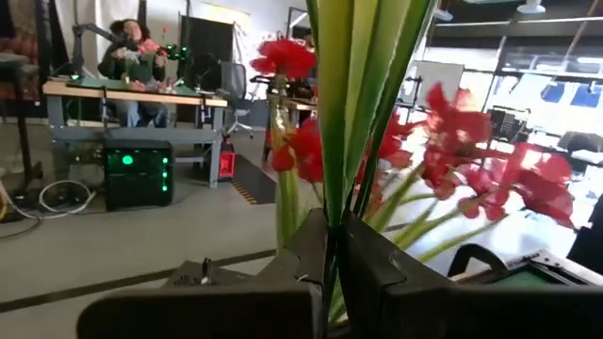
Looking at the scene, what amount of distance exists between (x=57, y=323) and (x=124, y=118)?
152.3cm

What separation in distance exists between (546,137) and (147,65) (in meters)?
4.107

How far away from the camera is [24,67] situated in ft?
6.487

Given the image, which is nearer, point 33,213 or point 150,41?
point 33,213

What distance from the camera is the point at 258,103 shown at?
14.590 feet

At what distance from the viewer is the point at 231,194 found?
2.742 m

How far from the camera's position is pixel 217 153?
2744 mm

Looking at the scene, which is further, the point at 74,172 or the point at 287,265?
the point at 74,172

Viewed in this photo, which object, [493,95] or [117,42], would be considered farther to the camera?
[493,95]

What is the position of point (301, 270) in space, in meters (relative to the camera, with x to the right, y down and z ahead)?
(-0.001, 0.020, 0.064)

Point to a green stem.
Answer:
(350, 112)

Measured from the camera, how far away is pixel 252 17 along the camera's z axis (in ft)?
12.298

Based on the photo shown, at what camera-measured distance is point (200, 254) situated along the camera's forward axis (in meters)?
1.868

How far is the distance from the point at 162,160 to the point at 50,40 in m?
1.307

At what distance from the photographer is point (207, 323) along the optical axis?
36mm

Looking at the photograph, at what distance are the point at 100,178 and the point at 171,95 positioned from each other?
2.768 feet

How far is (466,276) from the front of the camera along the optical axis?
1.983 feet

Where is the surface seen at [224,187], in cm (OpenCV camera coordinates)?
(-74.6, 14.2, 285.5)
